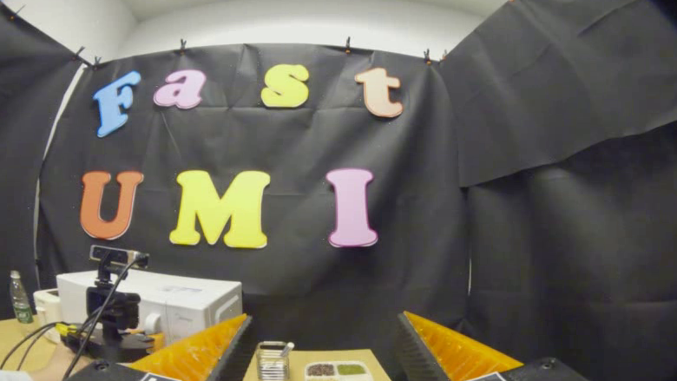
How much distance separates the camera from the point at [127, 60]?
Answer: 39.4 inches
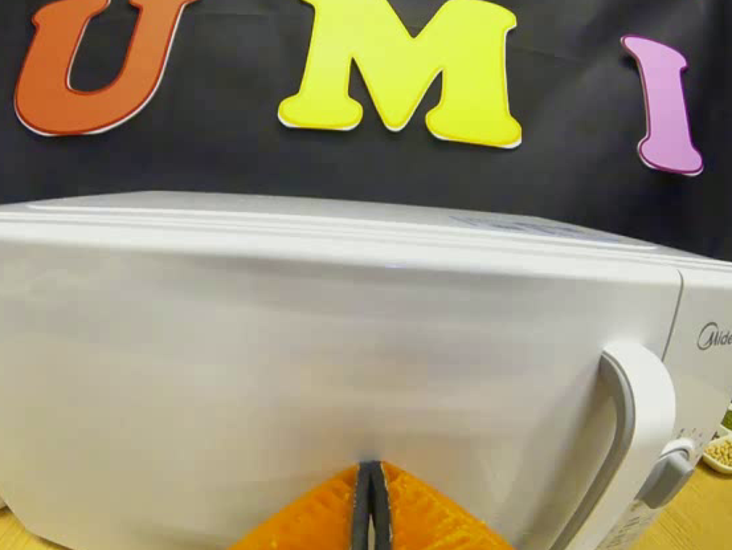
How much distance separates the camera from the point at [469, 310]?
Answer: 4.6 inches
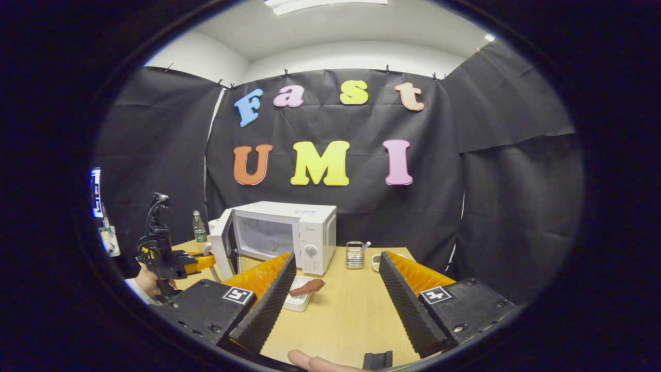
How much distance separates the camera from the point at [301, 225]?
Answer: 20.7 inches
